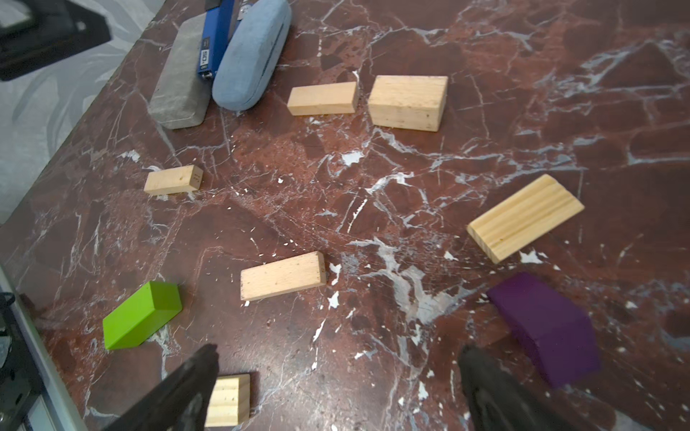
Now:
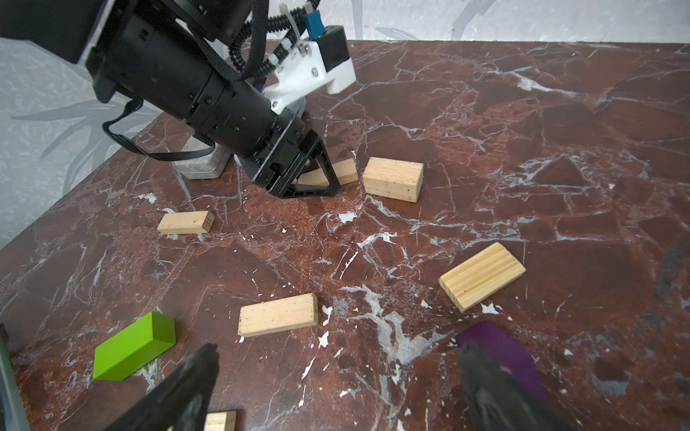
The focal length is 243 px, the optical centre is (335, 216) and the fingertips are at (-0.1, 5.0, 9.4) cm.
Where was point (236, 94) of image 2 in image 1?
out of view
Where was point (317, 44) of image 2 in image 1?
out of view
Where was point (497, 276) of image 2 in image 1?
[544, 218]
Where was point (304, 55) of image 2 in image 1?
out of view
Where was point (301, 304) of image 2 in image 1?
[305, 264]
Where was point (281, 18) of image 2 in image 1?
out of view
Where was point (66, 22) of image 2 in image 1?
out of view
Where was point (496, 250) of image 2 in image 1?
[544, 185]
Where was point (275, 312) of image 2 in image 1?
[277, 274]
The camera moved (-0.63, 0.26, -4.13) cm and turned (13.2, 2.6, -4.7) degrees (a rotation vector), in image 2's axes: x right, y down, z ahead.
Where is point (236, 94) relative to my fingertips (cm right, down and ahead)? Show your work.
Same point in image 1: out of view, so can't triangulate
Depth ≈ 19.4 cm
Right of the camera ≈ -7.9 cm
Down from the camera ≈ -9.2 cm
Offset = (right, down, depth) - fingertips = (-7.9, -9.2, 19.4) - (-0.1, 5.0, 9.4) = (-7.8, -14.2, 10.0) cm
Between the fingers? no
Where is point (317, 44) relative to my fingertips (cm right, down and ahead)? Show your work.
Same point in image 1: out of view, so can't triangulate
Depth ≈ 20.8 cm
Right of the camera ≈ -1.6 cm
Down from the camera ≈ -13.8 cm
Offset = (right, down, depth) - fingertips = (-1.6, -13.8, 20.8) - (-0.1, 5.0, 9.4) = (-1.5, -18.8, 11.4) cm
Between the fingers? no
